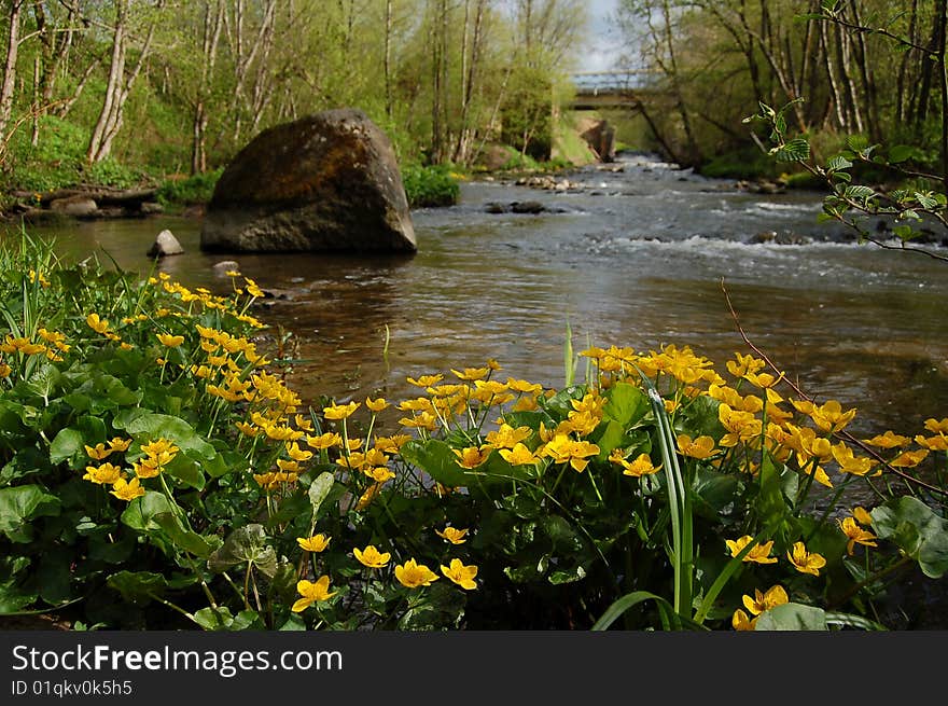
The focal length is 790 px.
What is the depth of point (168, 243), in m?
7.320
